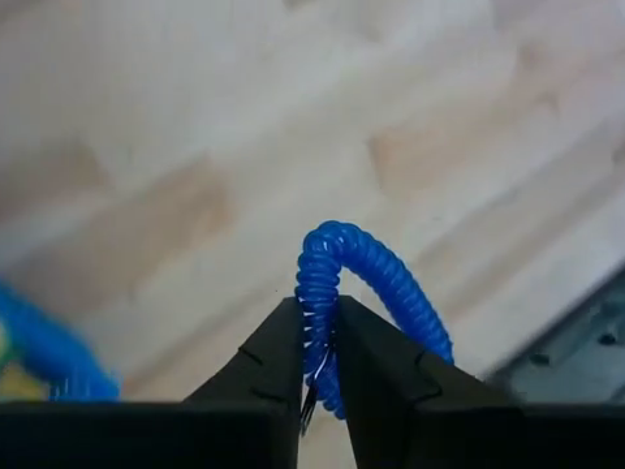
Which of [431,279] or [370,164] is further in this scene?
[431,279]

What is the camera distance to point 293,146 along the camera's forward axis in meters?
0.246

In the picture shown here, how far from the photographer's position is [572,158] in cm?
34.6

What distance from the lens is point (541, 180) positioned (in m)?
0.337

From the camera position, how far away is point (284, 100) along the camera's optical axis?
238 millimetres

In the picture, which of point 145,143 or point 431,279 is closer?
point 145,143

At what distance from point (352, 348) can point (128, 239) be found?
17.1 centimetres

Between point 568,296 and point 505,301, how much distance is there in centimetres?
7.4

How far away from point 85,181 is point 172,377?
12.2 centimetres

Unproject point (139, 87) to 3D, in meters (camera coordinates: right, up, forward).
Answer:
(-0.087, 0.073, 0.205)

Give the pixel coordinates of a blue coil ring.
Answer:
[362,289]

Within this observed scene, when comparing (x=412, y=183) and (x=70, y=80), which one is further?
(x=412, y=183)

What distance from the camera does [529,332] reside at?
1.221 feet

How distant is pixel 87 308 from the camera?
21.5 cm

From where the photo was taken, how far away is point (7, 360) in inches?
6.47

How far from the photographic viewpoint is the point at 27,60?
0.182 m

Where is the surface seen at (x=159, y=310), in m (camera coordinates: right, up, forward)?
(-0.086, -0.043, 0.231)

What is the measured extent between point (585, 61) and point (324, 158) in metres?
0.223
